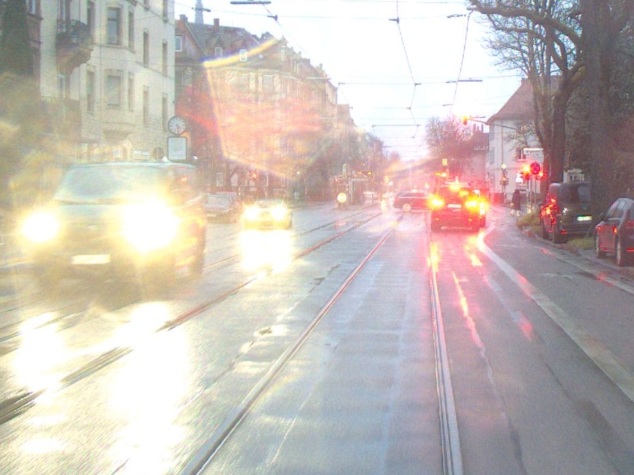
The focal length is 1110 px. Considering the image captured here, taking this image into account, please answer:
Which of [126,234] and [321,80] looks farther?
[321,80]

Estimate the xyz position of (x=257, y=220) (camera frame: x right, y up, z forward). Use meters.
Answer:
(-2.36, 0.69, 45.83)

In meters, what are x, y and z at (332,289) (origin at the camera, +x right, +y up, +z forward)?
(0.25, -0.77, 17.34)

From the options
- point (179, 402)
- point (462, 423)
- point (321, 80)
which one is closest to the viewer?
point (462, 423)

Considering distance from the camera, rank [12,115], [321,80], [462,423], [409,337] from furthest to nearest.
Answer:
[321,80] > [12,115] > [409,337] > [462,423]

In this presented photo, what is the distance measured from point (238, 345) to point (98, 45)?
50.0 meters

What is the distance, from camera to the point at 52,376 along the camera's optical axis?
952 cm

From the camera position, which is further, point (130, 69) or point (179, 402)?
point (130, 69)

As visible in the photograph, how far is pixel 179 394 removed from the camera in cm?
852

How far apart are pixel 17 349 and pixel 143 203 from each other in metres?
6.39

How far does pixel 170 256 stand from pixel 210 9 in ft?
39.7

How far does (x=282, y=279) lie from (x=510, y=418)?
12.0 m

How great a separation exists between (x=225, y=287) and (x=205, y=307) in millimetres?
2809

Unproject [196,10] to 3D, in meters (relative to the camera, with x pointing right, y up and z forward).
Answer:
(-3.00, 5.42, 28.22)

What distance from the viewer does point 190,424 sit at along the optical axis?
7.56 meters

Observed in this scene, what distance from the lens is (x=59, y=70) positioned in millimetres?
52899

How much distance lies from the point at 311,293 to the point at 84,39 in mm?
40797

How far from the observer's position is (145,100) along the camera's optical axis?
230ft

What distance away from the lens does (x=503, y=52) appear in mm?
49552

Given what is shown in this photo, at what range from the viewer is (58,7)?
53.0 meters

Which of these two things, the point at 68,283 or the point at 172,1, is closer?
the point at 68,283

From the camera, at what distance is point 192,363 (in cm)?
1004

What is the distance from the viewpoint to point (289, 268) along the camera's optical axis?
2197cm
